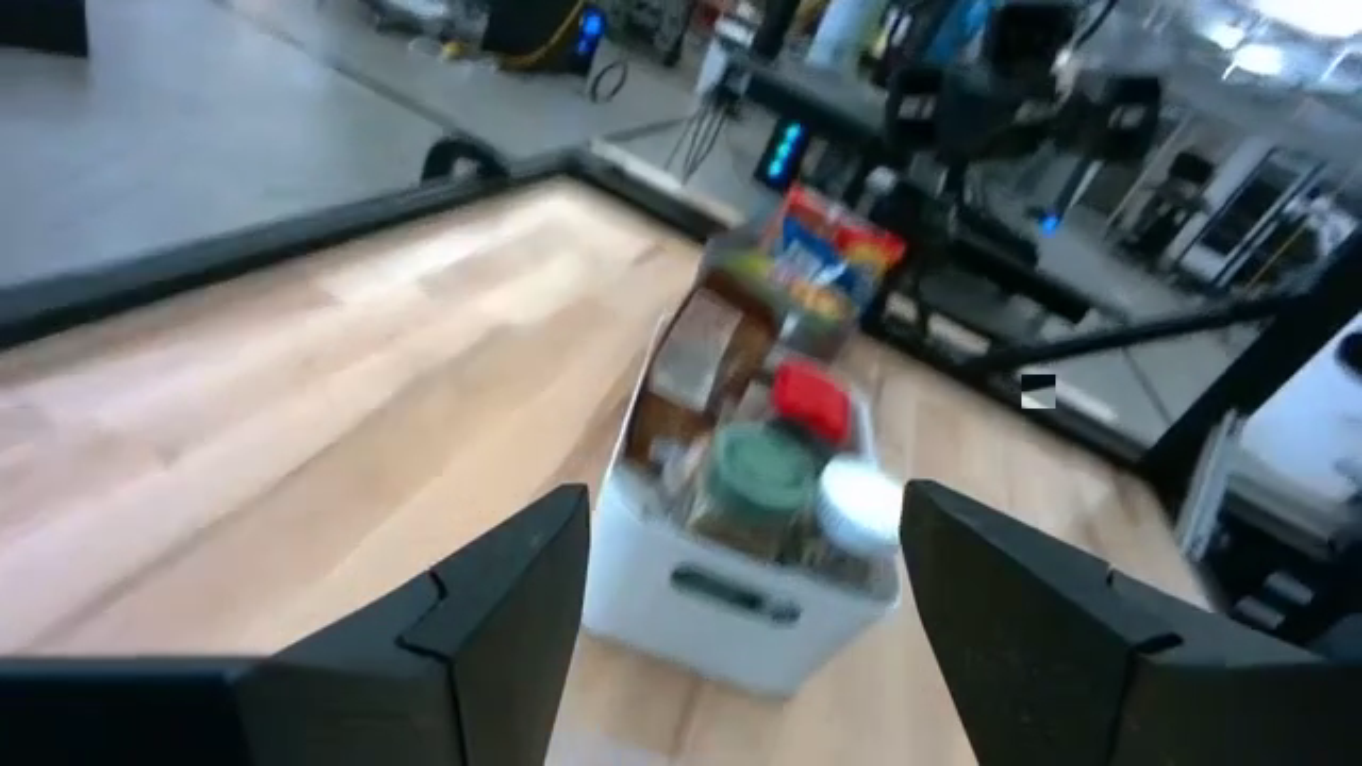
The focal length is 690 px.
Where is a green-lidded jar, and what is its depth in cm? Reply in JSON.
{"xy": [758, 479], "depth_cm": 26.5}
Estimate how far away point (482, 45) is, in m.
4.521
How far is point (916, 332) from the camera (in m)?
0.756
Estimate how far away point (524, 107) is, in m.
4.061
